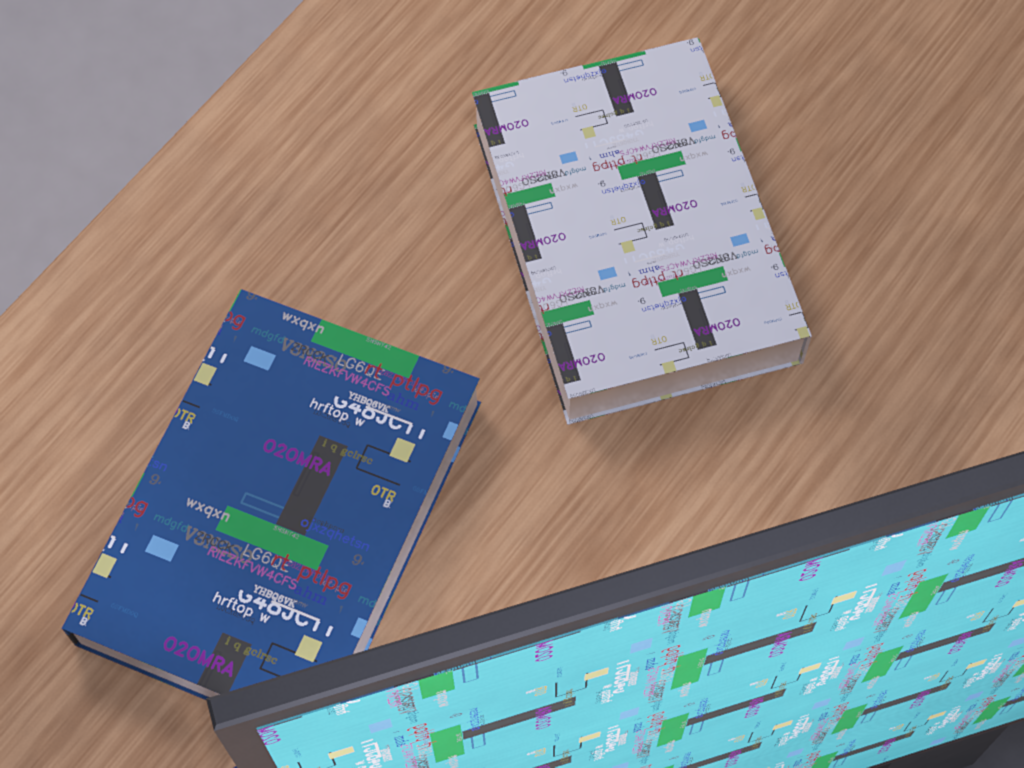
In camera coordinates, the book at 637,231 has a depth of 99.4 centimeters.
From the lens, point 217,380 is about 96.6 centimeters away.
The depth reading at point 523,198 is 100.3 centimeters.
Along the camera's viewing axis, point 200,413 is 95.8 centimeters out.
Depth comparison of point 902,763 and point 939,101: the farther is point 939,101.
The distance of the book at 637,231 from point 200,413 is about 24.4 centimeters.
